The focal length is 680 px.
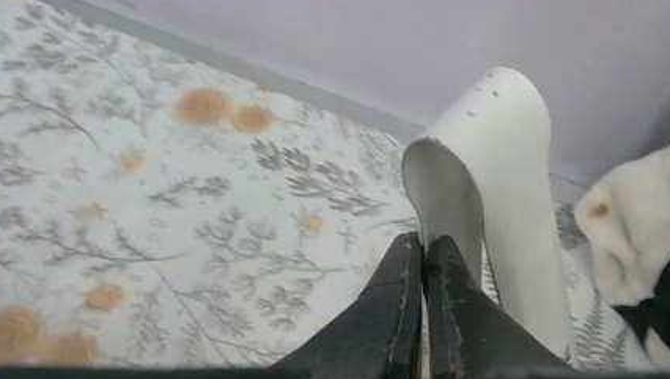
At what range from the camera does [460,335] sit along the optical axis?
90 mm

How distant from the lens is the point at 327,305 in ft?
1.362

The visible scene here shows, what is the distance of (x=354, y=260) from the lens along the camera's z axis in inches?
17.04

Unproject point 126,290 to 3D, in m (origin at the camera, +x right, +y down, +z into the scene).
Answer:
(-0.122, 0.059, 0.426)

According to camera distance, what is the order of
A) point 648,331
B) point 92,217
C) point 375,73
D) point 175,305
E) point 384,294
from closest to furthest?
point 384,294
point 648,331
point 175,305
point 92,217
point 375,73

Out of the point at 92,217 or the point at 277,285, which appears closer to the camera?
the point at 277,285

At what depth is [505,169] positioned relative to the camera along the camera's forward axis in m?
0.129

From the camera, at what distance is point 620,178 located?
1.242ft

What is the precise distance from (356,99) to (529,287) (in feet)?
1.248

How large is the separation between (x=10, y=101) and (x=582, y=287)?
418mm

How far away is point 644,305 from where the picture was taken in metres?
0.375

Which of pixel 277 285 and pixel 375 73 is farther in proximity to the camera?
pixel 375 73

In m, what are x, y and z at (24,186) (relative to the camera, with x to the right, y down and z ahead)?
(-0.199, -0.003, 0.473)

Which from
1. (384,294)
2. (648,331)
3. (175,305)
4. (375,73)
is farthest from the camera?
(375,73)

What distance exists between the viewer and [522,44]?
0.406 meters

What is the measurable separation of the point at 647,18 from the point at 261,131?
0.886ft

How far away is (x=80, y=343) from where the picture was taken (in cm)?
40.8

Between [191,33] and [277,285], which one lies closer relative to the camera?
[277,285]

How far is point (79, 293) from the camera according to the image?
0.426m

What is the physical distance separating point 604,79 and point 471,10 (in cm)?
9.2

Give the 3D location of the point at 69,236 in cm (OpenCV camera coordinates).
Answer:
(-16.2, 2.9, 44.9)

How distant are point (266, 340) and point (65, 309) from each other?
0.390 feet

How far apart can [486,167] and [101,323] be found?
340 millimetres
